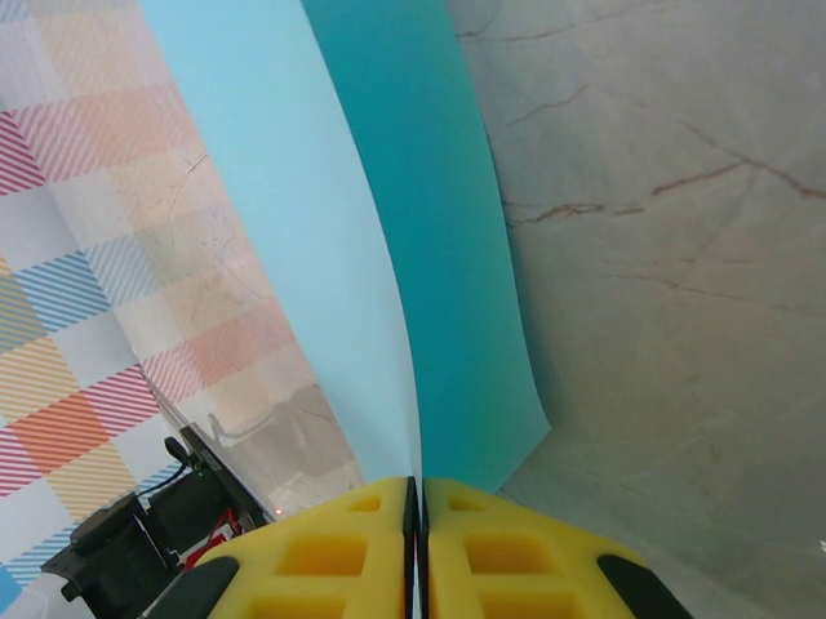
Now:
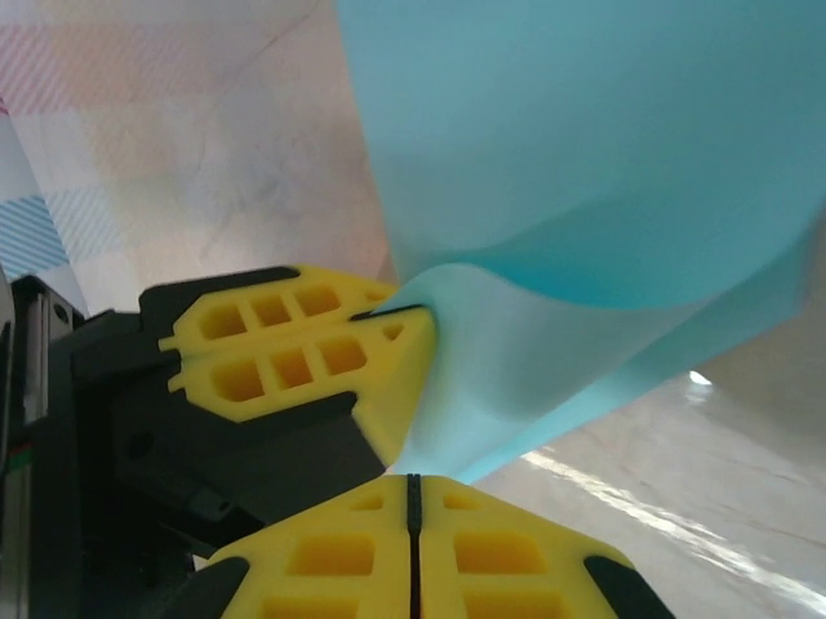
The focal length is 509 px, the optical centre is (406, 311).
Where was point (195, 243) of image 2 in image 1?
[185, 309]
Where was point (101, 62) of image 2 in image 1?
[95, 158]
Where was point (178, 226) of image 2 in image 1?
[172, 294]
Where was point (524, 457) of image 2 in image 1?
hidden
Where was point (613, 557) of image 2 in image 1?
on the gripper
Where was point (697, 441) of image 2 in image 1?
hidden
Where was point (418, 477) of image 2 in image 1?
on the gripper
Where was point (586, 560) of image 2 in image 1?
on the gripper
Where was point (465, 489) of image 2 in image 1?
on the gripper
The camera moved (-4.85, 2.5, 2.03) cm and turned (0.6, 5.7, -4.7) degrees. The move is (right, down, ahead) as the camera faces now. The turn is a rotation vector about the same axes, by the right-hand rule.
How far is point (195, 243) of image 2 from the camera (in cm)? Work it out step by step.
Match in image 1: (185, 309)
Lens distortion: small
With the camera's turn undone = (185, 309) rotated by (-0.6, -5.7, 4.7) degrees = (123, 293)
Disparity in x = 123 - 195 = -72 px
Pixels from centre = 123 - 406 = -283 px
Depth = (focal length × move right - pixels from centre × move ahead) / disparity = (509 × (-4.85) - (-283) × 2.03) / (-72) = (-2468.65 - (-574.49)) / (-72) = -1894.16 / (-72) = 26.3 cm
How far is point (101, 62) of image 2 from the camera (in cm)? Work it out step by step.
Match in image 1: (95, 158)
Lens distortion: small
With the camera's turn undone = (95, 158) rotated by (-0.6, -5.7, 4.7) degrees = (37, 125)
Disparity in x = 37 - 101 = -64 px
Pixels from centre = 37 - 406 = -369 px
Depth = (focal length × move right - pixels from centre × move ahead) / disparity = (509 × (-4.85) - (-369) × 2.03) / (-64) = (-2468.65 - (-749.07)) / (-64) = -1719.58 / (-64) = 26.9 cm
